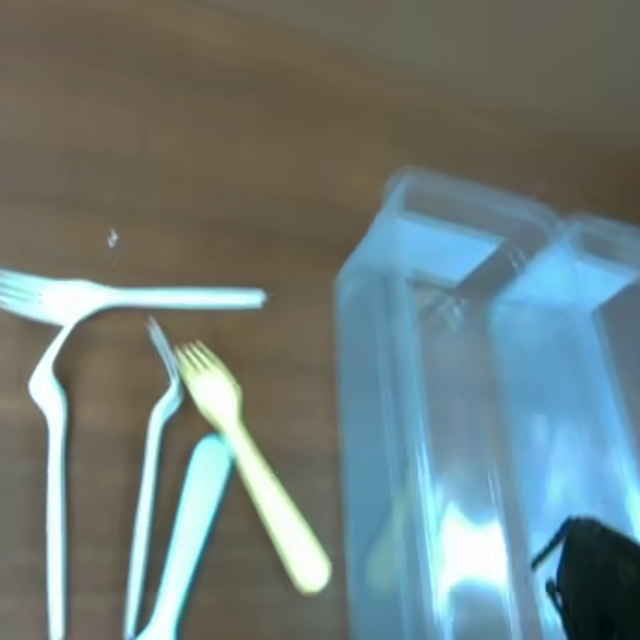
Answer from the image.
Operator question: how far should I jog the arm left/right and up/down to center on the white spoon seen at (x=161, y=639)? Report lengths in cm. No need to be exact. Answer: left: 6cm; down: 19cm
gripper has to go left to reach the white fork seen at (x=56, y=302)? Reply YES or NO. Answer: YES
Is the yellow utensil seen at (x=215, y=391) on the left or right of the gripper as seen in the photo? Answer: left
What's the along-axis gap between the gripper tips and the yellow utensil seen at (x=215, y=391)? Report lengths in cm. No need to be exact. Answer: about 24cm
In the direction the gripper is pointing, how far off is the white spoon seen at (x=161, y=639)? Report lengths in cm. No need to be exact. Answer: about 13cm
